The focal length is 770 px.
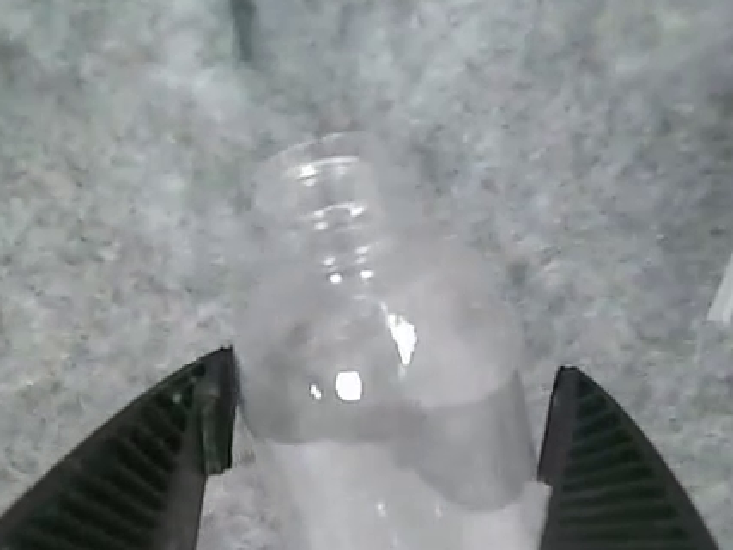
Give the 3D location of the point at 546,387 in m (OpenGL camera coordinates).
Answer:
(0.034, -0.021, -0.149)

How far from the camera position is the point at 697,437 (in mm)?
158

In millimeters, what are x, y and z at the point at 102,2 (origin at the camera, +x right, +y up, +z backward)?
(-39, 40, -110)

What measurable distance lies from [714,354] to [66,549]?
0.386 feet

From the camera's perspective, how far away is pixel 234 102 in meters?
0.119

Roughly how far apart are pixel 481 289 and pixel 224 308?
46mm

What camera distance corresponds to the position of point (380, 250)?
132 mm

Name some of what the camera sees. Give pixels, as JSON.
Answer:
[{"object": "uncapped bottle", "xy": [378, 463]}]

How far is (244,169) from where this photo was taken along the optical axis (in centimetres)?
12.4

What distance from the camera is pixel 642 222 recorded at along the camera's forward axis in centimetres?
13.6

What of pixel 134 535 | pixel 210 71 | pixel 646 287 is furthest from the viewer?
pixel 646 287

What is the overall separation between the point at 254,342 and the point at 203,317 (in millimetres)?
12

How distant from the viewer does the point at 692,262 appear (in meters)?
0.140

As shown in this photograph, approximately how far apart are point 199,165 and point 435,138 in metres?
0.038

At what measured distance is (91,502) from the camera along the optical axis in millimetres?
95

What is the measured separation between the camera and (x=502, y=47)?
4.75 inches

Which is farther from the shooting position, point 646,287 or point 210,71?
point 646,287

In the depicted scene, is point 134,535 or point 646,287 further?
point 646,287
